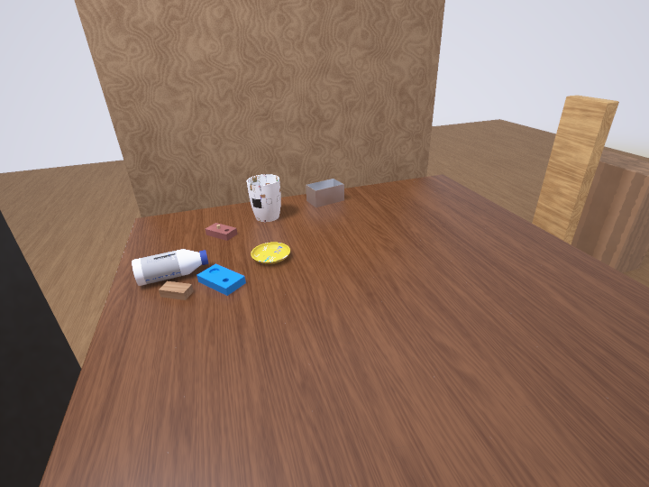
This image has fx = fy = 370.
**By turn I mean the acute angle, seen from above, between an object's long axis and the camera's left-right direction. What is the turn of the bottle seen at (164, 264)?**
23 degrees

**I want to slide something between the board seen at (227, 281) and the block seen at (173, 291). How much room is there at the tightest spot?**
1 inch

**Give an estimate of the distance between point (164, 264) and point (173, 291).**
3 inches

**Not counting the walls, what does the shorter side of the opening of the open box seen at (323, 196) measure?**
2 inches

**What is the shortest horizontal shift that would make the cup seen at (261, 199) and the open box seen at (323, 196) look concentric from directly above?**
7 inches

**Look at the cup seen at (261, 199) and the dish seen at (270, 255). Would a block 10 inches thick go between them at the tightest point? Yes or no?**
no

